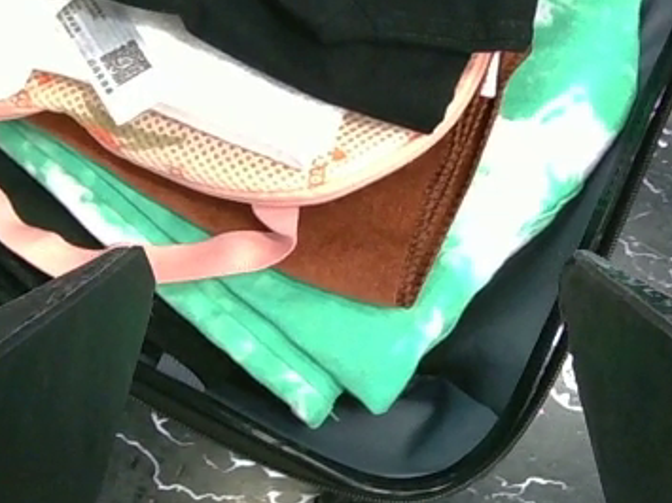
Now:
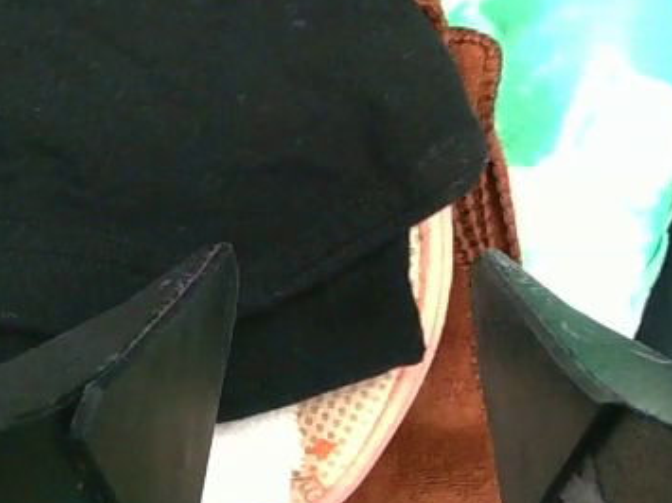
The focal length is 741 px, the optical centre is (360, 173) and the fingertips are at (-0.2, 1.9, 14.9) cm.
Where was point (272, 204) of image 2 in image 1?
out of view
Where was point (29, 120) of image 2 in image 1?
out of view
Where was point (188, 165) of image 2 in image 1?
out of view
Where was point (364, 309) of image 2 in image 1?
[427, 75]
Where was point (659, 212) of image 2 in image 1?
[562, 188]
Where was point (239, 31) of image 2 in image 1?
out of view
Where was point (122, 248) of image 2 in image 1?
out of view
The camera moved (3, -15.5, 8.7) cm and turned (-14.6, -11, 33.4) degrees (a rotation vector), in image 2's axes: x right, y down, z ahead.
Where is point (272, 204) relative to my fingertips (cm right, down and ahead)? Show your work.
Same point in image 1: out of view, so can't triangulate
Estimated depth ≈ 16.4 cm
Right of the camera = (x - centre x) × depth / focal length = (272 - 360) × 16.4 / 741 = -1.9 cm
Down from the camera = (y - centre y) × depth / focal length = (204 - 173) × 16.4 / 741 = 0.7 cm
Offset = (right, down, depth) - fingertips = (-1.9, 0.7, 16.4) - (-0.2, 1.9, 14.9) = (-1.7, -1.2, 1.5) cm
Between the fingers? no
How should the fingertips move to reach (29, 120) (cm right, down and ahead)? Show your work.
Same point in image 1: out of view, so can't triangulate
Estimated depth ≈ 18.2 cm
Right of the camera = (x - centre x) × depth / focal length = (29 - 360) × 18.2 / 741 = -8.1 cm
Down from the camera = (y - centre y) × depth / focal length = (120 - 173) × 18.2 / 741 = -1.3 cm
Offset = (right, down, depth) - fingertips = (-8.1, -1.3, 18.2) - (-0.2, 1.9, 14.9) = (-7.9, -3.2, 3.3) cm
Between the fingers? no
